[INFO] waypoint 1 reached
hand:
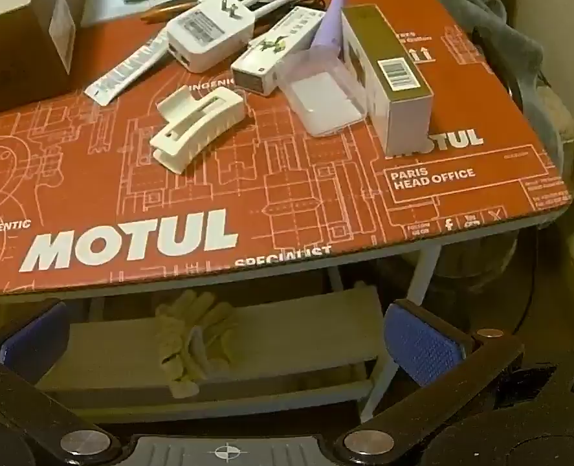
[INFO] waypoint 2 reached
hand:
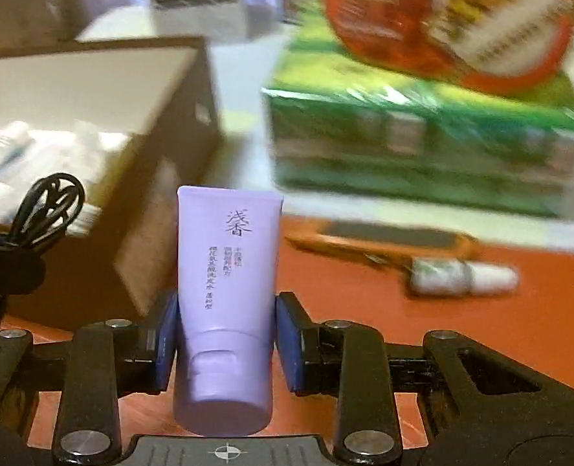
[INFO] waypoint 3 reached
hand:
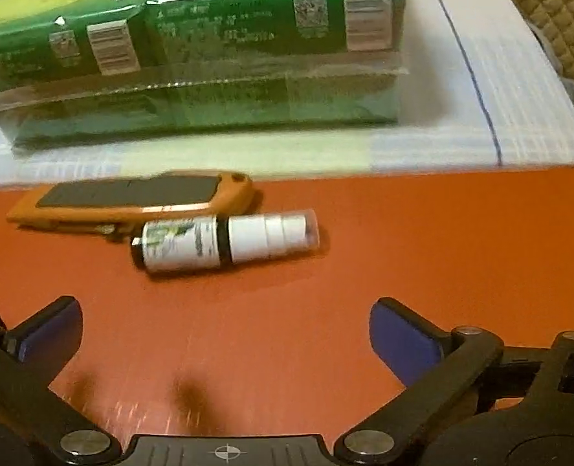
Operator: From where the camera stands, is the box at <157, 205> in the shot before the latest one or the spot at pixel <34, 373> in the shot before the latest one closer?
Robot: spot at pixel <34, 373> in the shot before the latest one
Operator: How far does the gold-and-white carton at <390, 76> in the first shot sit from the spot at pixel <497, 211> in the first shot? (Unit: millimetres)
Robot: 132
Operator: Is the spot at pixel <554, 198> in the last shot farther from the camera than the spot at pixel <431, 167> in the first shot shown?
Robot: no
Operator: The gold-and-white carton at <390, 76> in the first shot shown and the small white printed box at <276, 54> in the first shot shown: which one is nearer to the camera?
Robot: gold-and-white carton
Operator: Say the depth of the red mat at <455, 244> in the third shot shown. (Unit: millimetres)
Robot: 232
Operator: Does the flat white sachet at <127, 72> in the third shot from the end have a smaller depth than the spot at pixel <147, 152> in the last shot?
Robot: no
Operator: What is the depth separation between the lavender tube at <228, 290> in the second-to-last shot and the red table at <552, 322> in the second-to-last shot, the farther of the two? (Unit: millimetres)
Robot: 184
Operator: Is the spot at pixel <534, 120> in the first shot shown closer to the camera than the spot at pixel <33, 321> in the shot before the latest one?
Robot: no
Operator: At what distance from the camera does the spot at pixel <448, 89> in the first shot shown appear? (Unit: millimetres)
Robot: 427
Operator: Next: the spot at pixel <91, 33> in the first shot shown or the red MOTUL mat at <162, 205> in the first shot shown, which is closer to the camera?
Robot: red MOTUL mat at <162, 205> in the first shot shown
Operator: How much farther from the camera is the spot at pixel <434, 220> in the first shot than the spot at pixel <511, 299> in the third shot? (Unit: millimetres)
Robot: 136
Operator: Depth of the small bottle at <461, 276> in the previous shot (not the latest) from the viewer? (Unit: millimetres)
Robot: 331
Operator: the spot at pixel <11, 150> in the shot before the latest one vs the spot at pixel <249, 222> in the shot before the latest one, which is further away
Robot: spot at pixel <11, 150> in the shot before the latest one
